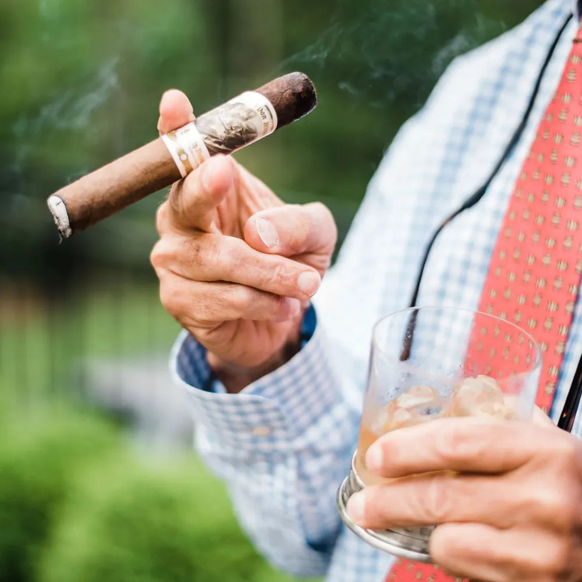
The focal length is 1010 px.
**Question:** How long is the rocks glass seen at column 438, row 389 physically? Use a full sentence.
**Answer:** Taking its longest dimension, the rocks glass seen at column 438, row 389 measures about 0.118 m.

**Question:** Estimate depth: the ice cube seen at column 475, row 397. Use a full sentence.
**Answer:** The camera sees the ice cube seen at column 475, row 397 at a depth of 0.445 m.

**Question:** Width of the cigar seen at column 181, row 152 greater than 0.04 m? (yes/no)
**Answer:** no

